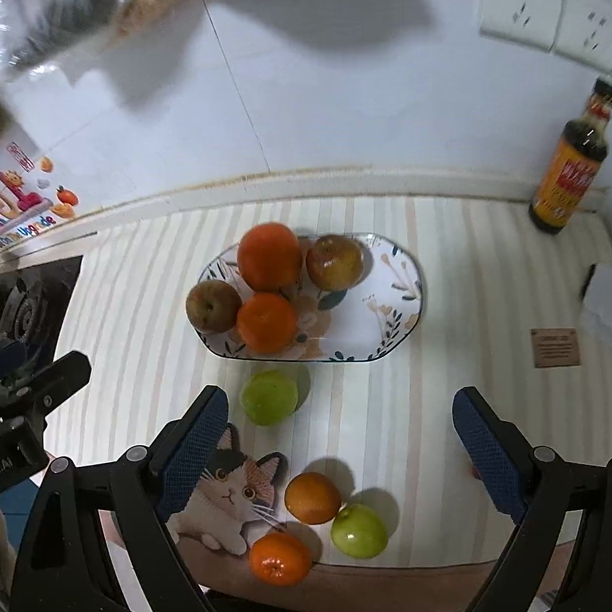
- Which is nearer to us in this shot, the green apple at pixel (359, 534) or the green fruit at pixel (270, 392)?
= green apple
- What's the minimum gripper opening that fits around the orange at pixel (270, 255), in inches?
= 2.8
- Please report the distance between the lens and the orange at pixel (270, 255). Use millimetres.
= 318
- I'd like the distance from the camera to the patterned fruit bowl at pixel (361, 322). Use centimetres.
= 34.5
